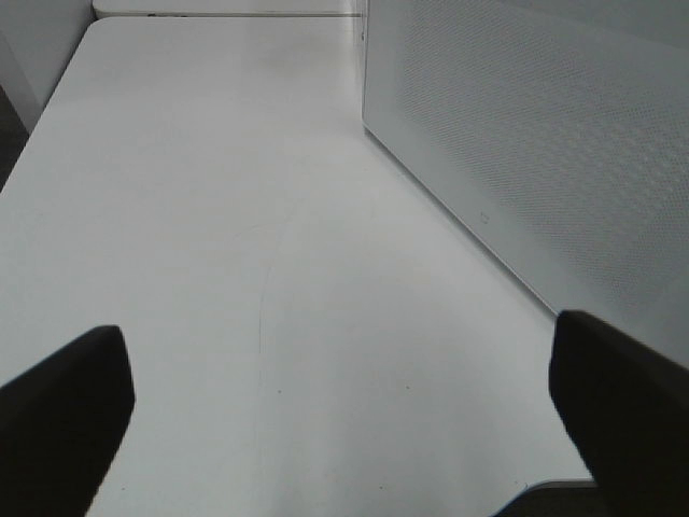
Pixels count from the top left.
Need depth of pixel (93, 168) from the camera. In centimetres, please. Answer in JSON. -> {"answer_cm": 53.8}
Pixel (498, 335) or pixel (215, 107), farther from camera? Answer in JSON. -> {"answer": "pixel (215, 107)"}
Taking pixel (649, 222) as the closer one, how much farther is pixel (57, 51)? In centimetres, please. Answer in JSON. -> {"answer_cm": 36.5}
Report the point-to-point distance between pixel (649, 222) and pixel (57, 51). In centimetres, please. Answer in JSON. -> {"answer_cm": 68.1}
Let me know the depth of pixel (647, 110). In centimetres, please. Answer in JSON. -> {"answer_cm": 28.0}
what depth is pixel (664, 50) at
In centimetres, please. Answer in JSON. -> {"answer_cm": 25.9}
